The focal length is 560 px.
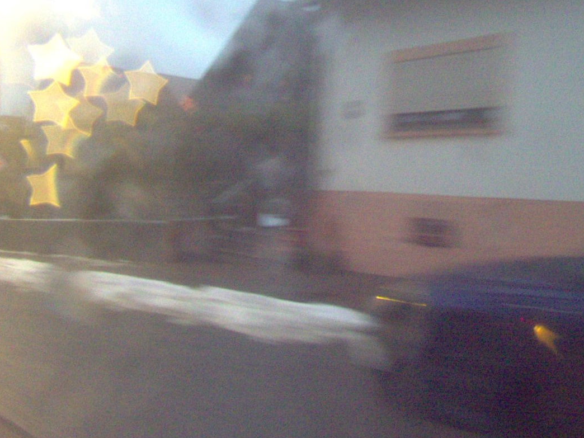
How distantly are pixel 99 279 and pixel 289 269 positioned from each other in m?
3.21

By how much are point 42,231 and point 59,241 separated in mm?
910

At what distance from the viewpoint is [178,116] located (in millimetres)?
12543

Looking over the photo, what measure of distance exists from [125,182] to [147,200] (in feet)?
4.67

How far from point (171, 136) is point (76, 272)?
11.5ft

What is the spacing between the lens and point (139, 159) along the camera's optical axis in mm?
12762

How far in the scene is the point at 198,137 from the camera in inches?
531

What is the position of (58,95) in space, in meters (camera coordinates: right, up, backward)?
(-15.52, 8.05, -37.45)

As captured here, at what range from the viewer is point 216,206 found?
45.2 ft

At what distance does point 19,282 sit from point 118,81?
111ft

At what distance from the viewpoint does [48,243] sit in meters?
14.5

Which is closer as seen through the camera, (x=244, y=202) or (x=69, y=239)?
(x=244, y=202)

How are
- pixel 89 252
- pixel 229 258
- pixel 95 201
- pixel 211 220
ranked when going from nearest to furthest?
1. pixel 229 258
2. pixel 211 220
3. pixel 89 252
4. pixel 95 201

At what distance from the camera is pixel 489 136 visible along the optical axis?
783 centimetres

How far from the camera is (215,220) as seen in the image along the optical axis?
39.8 ft

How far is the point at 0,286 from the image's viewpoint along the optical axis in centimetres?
1040

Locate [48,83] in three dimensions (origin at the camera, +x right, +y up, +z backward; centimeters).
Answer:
(-1720, 939, -3979)

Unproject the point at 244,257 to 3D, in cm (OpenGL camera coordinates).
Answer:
(-91, -71, -1086)

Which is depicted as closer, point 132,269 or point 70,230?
point 132,269

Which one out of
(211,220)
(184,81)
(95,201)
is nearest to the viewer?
(211,220)

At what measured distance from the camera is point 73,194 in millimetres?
14001

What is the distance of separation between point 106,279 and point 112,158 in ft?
11.6

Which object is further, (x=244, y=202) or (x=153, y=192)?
(x=153, y=192)
